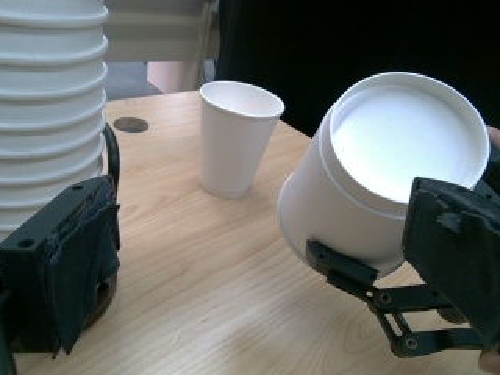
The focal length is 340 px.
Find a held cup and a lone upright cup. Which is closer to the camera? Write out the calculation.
Held cup: pixel (372, 171), depth ≈ 15.1 cm
Lone upright cup: pixel (236, 136), depth ≈ 33.3 cm
Compare the depths: 15.1 < 33.3
Closer: held cup
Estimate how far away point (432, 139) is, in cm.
15.2
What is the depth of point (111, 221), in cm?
9.3
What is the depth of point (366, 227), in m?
0.16
